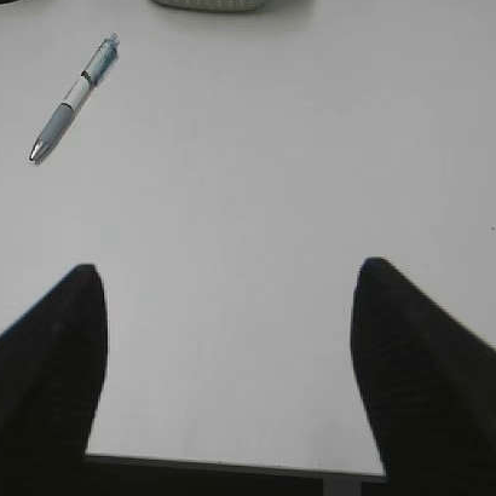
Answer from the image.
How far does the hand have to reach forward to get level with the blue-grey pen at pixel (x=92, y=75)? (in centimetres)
Approx. 37.5 centimetres.
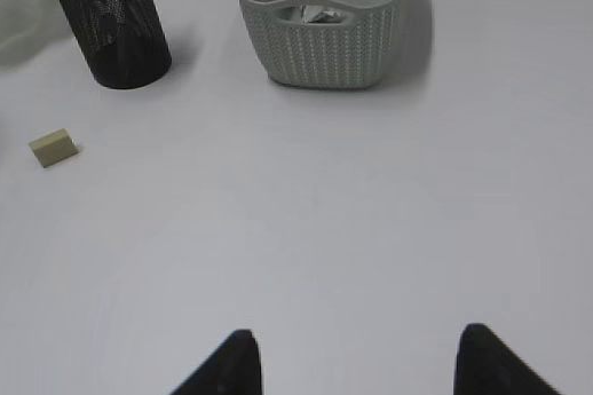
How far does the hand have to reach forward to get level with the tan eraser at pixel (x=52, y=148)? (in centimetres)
Approx. 37.0 centimetres.
